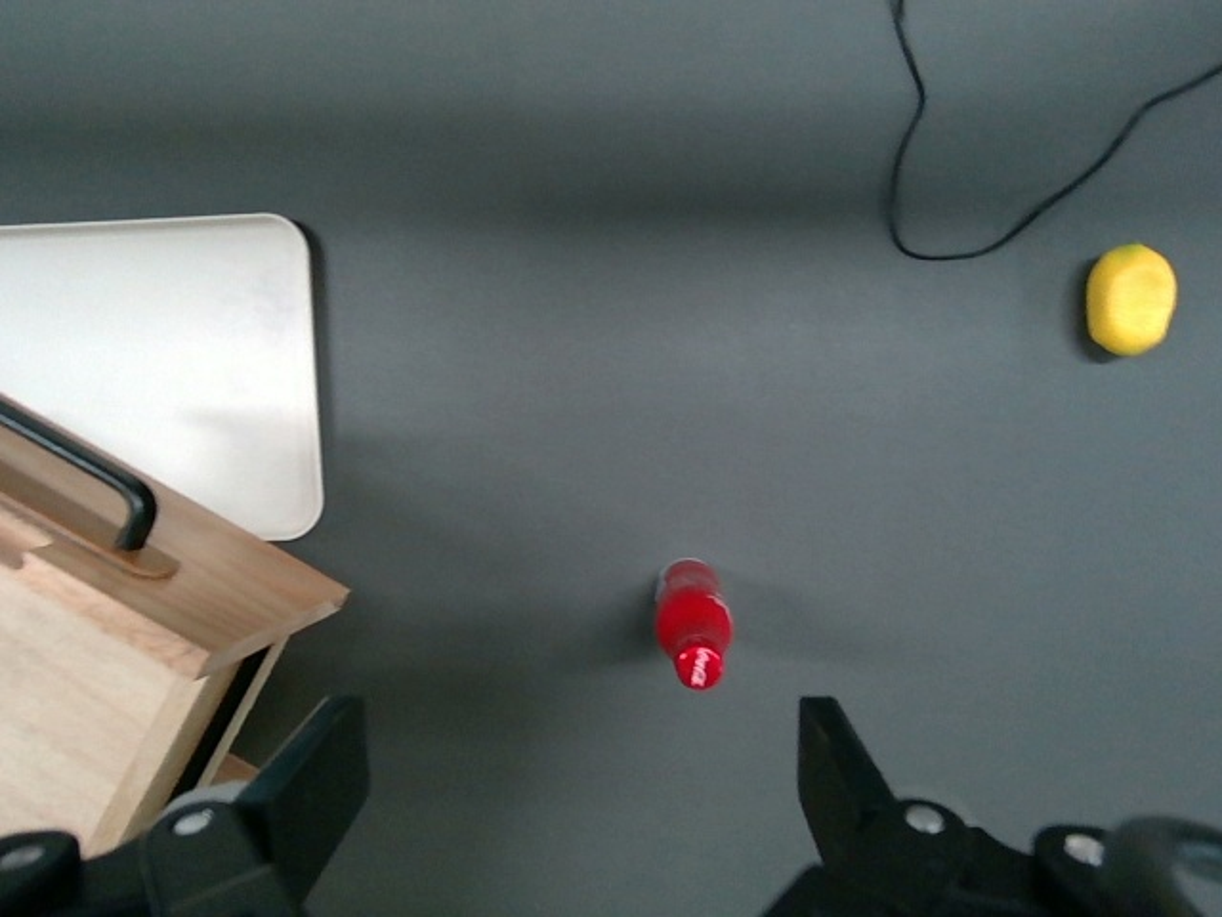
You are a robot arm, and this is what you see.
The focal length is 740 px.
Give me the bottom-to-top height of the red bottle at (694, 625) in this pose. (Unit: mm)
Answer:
approximately 196mm
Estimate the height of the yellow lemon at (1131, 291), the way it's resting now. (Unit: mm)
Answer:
approximately 49mm
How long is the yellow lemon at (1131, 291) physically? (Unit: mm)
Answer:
approximately 84mm
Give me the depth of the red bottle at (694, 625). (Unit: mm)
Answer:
approximately 457mm
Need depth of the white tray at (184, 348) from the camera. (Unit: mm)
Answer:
approximately 611mm
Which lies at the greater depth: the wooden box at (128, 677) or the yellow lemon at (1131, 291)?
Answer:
the yellow lemon
